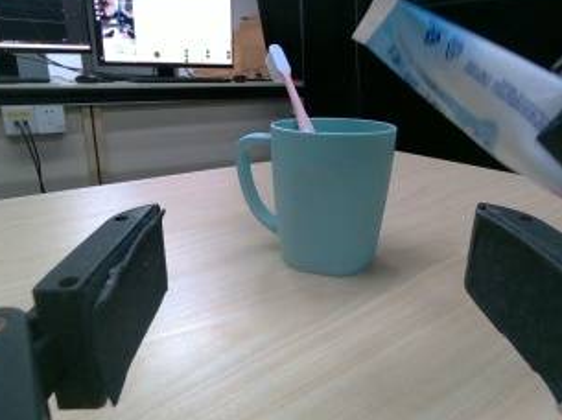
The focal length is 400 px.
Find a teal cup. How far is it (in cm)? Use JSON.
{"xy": [332, 161], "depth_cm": 24.7}
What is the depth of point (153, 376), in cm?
18.8
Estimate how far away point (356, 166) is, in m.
0.248
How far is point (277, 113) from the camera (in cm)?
182.2
